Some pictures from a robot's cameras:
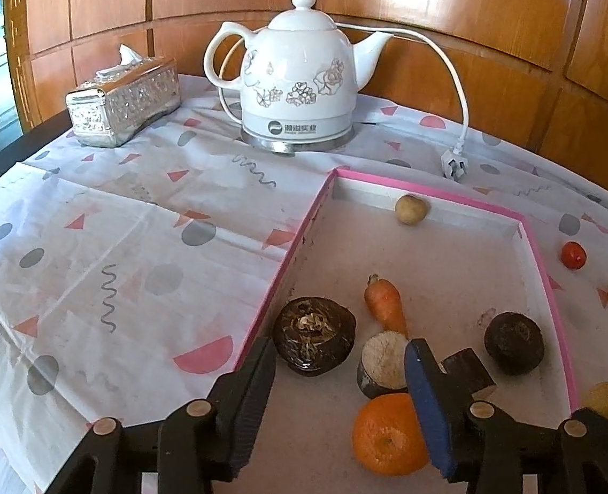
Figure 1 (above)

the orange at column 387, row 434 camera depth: 0.120m
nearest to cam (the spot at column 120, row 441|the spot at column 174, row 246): The spot at column 120, row 441
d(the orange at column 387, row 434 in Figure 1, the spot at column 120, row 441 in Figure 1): 0.105m
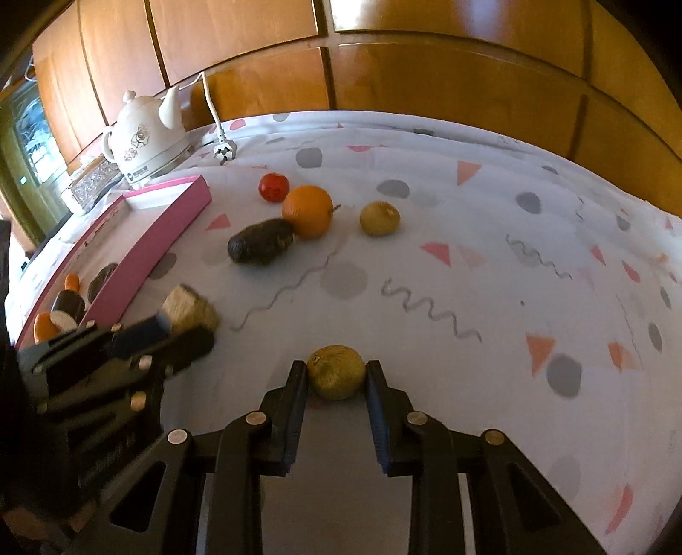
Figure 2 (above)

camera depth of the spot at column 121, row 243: 0.228m
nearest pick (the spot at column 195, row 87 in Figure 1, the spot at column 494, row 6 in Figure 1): The spot at column 494, row 6 in Figure 1
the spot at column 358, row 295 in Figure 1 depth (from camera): 0.218m
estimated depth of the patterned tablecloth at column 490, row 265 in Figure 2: 0.160m
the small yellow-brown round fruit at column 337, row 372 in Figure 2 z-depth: 0.105m
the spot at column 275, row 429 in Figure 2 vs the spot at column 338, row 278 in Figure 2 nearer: The spot at column 275, row 429 in Figure 2
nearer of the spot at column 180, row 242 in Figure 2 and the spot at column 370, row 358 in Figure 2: The spot at column 370, row 358 in Figure 2
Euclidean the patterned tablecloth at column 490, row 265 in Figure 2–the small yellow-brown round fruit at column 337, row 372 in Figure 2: 0.133m
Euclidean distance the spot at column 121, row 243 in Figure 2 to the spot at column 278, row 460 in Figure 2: 0.307m
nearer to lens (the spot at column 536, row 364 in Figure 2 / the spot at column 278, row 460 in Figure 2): The spot at column 278, row 460 in Figure 2
